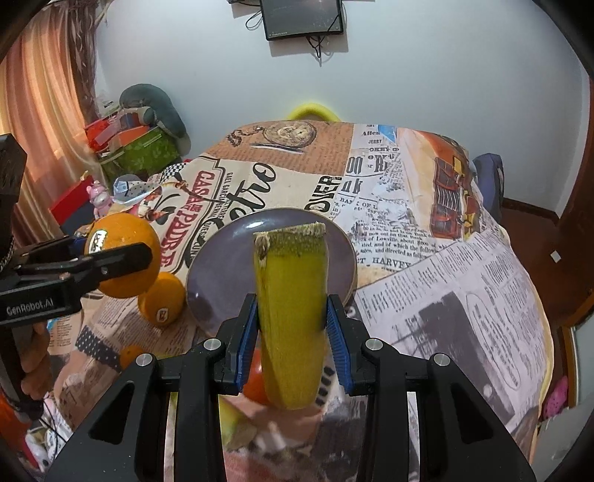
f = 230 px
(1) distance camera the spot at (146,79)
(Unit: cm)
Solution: 107.2 centimeters
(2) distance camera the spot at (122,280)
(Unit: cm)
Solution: 12.3 centimeters
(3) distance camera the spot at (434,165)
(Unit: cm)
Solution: 35.2 centimeters
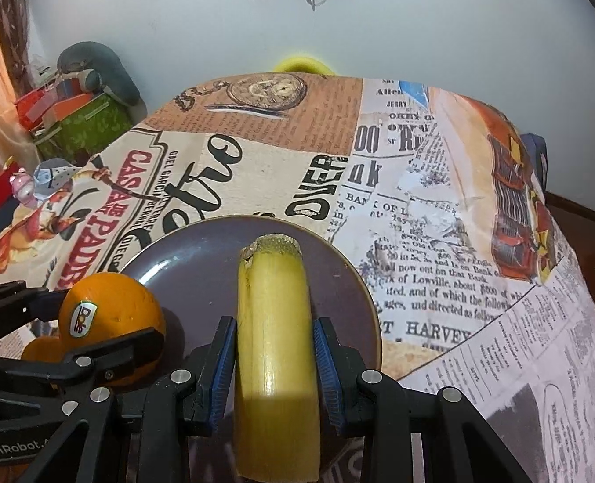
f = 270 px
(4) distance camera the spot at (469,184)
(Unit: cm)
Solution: 23.5 centimeters
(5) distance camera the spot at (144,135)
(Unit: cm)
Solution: 34.1 centimeters
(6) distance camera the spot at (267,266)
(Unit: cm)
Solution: 12.0 centimeters
